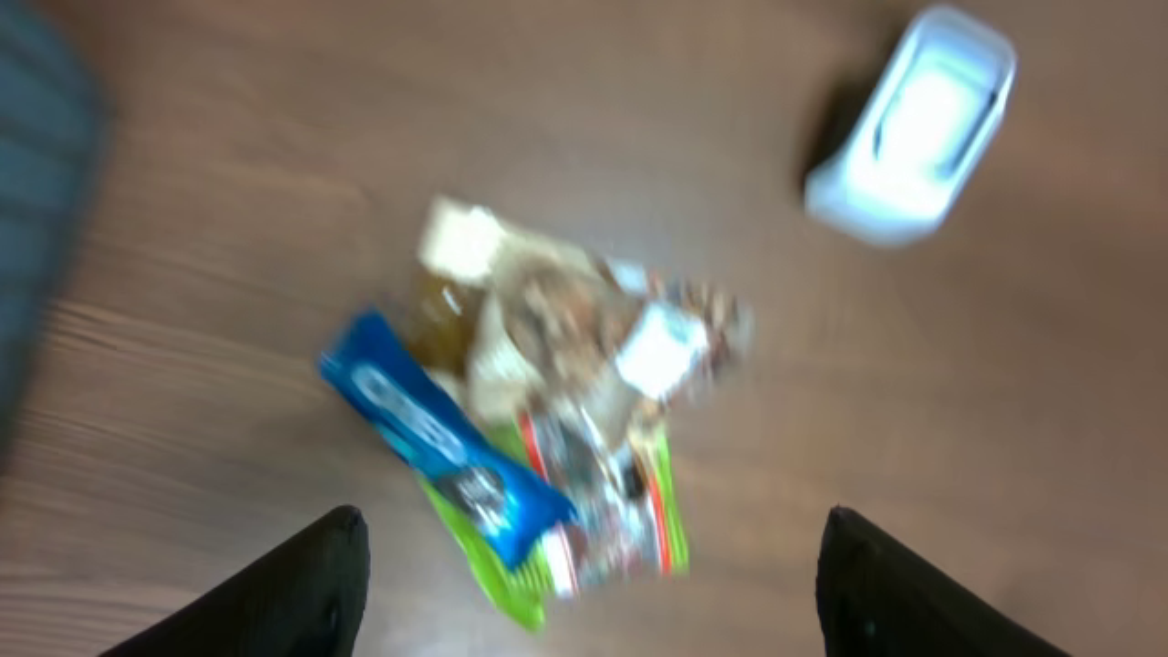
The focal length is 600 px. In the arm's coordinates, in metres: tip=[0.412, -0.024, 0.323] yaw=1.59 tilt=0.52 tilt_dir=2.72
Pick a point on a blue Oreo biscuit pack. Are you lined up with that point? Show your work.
Blue Oreo biscuit pack: at (497, 491)
Spot straight below the gripper: (477, 386)
Error right in the image ≈ 0.011 m
Error up in the image ≈ -0.058 m
Image right, in the arm's axes = (cos(yaw), sin(yaw)) = (cos(1.59), sin(1.59)) = (-0.019, 1.000)
Image up, in the arm's axes = (-sin(yaw), cos(yaw)) = (-1.000, -0.019)
Move = error right × image right + error up × image up = 0.011 × (-0.019, 1.000) + (-0.058) × (-1.000, -0.019) = (0.058, 0.012) m
Target = tip + move = (0.412, -0.024) + (0.058, 0.012) = (0.470, -0.012) m
Length of the move = √(0.058² + 0.012²) = 0.059 m
Lined up (within 0.02 m)? 0.059 ≥ 0.02, so no
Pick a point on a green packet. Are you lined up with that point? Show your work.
Green packet: at (623, 544)
Spot straight below the gripper: (477, 386)
Error right in the image ≈ 0.101 m
Error up in the image ≈ -0.110 m
Image right, in the arm's axes = (cos(yaw), sin(yaw)) = (cos(1.59), sin(1.59)) = (-0.019, 1.000)
Image up, in the arm's axes = (-sin(yaw), cos(yaw)) = (-1.000, -0.019)
Move = error right × image right + error up × image up = 0.101 × (-0.019, 1.000) + (-0.110) × (-1.000, -0.019) = (0.108, 0.103) m
Target = tip + move = (0.412, -0.024) + (0.108, 0.103) = (0.520, 0.079) m
Length of the move = √(0.108² + 0.103²) = 0.149 m
Lined up (within 0.02 m)? 0.149 ≥ 0.02, so no
